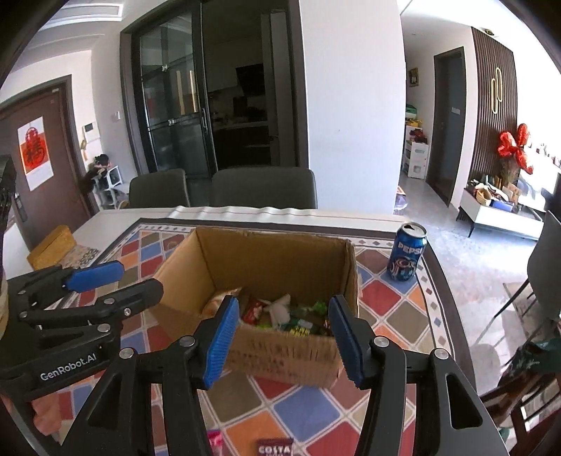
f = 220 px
**quick check: the surface at (363, 136) or the surface at (122, 263) closer to cam? Reply in plain English.**
Of the surface at (363, 136) and the surface at (122, 263), the shallower in depth is the surface at (122, 263).

**Could you work out the distance between the surface at (363, 136) and the surface at (104, 255)? A rough figure will do. Reply in plain English.**
Measured in 3D, the distance from the surface at (363, 136) to the surface at (104, 255) is 137 centimetres.

**How far from the camera would you say the surface at (345, 178) is? A rough figure will do. Reply in plain English.**
Seen from the camera, the surface at (345, 178) lies at a depth of 128 centimetres.

**depth from camera for the surface at (104, 255)
A rough figure will do. Reply in plain English.**
The camera is separated from the surface at (104, 255) by 52 centimetres.

**What depth would a depth sensor at the camera report for the surface at (361, 208)? A rough figure will do. Reply in plain English.**
The camera sees the surface at (361, 208) at a depth of 138 centimetres.

